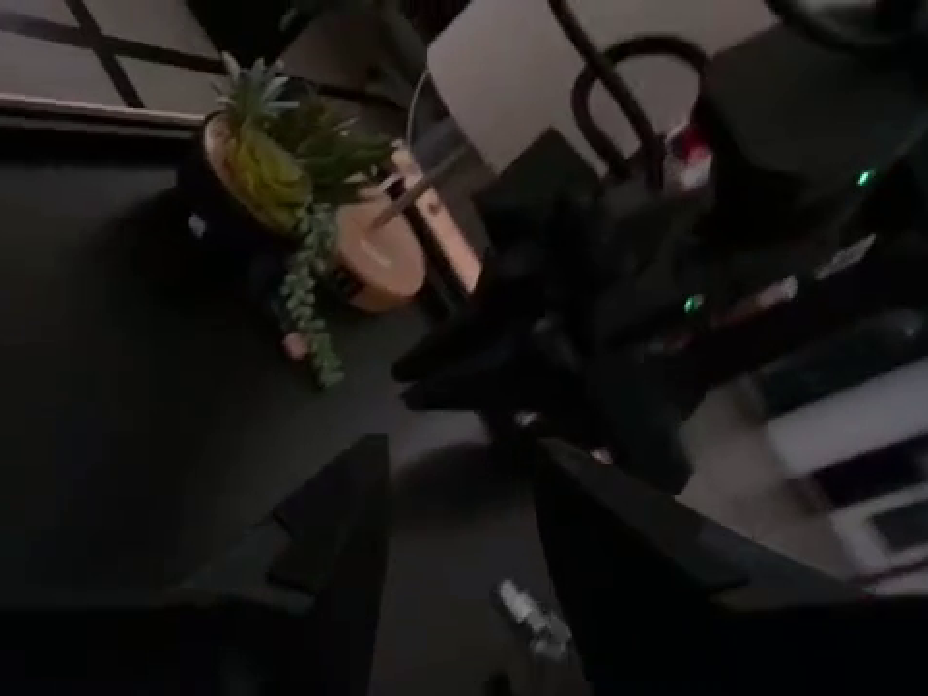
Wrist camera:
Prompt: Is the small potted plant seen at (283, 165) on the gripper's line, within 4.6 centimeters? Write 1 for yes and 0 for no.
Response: 0

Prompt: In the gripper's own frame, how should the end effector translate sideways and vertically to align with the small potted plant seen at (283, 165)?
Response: left 8.7 centimeters and up 3.2 centimeters

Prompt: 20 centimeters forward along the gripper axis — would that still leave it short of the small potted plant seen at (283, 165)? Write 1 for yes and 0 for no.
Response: 1

